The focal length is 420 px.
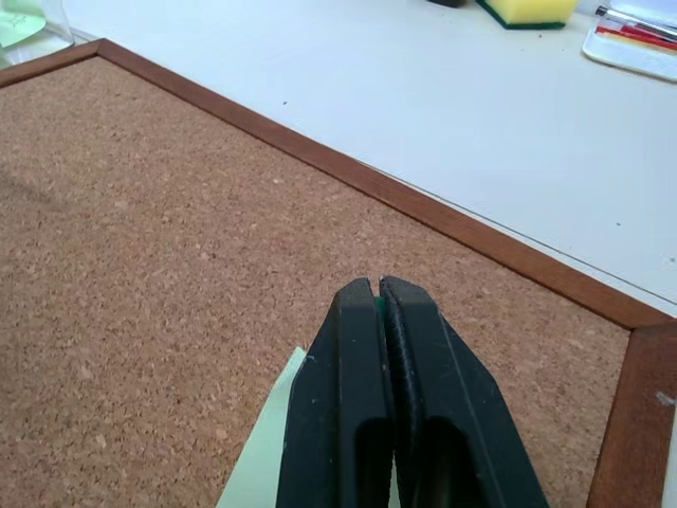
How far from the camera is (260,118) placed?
24.8 centimetres

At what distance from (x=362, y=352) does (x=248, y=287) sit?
106mm

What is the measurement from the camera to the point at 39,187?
197 mm

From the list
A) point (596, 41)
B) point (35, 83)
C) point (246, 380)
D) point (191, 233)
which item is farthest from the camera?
point (596, 41)

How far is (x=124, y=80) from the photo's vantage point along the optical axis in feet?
0.890

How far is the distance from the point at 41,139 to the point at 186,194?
9.6 cm

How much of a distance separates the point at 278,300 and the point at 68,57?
254 millimetres

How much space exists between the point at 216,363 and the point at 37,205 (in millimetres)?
121

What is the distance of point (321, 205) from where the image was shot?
0.203m

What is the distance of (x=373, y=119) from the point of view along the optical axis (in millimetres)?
282

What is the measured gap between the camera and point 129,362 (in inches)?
5.61

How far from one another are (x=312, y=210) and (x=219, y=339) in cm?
7.8

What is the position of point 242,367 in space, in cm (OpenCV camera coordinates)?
(-3.2, 4.0, 14.5)

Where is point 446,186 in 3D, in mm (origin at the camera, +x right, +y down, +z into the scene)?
(65, -39, 237)

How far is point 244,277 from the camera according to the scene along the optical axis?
0.171 metres

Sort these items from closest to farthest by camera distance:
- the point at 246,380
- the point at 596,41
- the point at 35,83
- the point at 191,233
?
the point at 246,380, the point at 191,233, the point at 35,83, the point at 596,41

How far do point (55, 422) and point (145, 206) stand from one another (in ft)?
0.326

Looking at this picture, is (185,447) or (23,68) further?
(23,68)

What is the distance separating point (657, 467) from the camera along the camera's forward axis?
0.131 metres

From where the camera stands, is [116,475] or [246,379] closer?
[116,475]

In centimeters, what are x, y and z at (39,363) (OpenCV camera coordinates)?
(-10.0, 3.7, 14.0)

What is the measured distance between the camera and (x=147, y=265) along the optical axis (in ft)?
0.561

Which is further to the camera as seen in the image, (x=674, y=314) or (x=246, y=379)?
(x=674, y=314)
